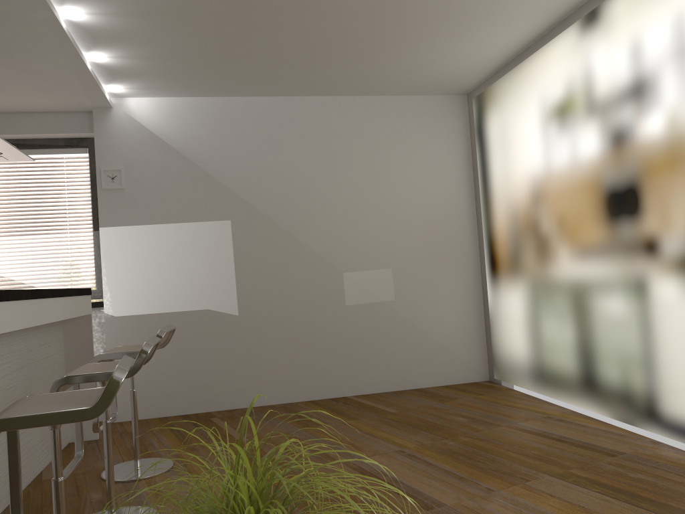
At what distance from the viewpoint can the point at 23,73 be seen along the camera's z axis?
417 cm

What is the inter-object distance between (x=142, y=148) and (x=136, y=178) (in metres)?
0.26

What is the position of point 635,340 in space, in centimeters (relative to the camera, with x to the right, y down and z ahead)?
(176, 51, 357)

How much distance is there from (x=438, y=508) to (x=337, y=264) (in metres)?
2.95

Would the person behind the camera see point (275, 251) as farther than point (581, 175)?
Yes

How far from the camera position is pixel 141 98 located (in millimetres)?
5137

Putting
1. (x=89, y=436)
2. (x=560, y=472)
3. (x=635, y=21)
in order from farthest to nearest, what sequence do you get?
(x=89, y=436), (x=635, y=21), (x=560, y=472)

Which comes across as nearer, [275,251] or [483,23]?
[483,23]

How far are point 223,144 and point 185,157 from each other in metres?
0.35

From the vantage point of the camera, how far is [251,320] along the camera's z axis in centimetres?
523

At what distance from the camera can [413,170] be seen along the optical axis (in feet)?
18.4

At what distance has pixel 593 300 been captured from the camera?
156 inches

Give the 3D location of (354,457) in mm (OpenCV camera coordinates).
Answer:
(70, 1201, 3556)

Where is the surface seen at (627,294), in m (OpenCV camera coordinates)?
(1.74, 0.23, 3.61)

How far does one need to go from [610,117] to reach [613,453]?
1.99m

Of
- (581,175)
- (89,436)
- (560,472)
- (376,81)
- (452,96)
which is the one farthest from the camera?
(452,96)

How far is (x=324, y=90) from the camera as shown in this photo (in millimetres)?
5302

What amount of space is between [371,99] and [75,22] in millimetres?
2703

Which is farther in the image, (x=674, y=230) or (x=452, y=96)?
(x=452, y=96)

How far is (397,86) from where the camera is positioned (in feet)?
17.5

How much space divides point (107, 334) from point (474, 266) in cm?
336

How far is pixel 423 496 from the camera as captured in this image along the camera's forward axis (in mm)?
2858

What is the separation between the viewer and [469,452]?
350cm
